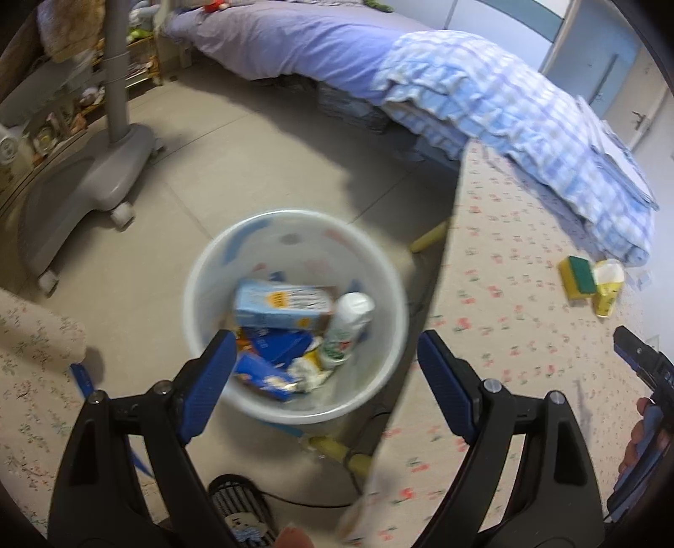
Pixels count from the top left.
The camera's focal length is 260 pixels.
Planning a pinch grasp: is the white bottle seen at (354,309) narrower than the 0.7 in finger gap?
No
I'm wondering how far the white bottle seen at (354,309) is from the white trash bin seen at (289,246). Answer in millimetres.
Best guess: 98 mm.
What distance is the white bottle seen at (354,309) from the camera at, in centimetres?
It's about 24.6 cm away.
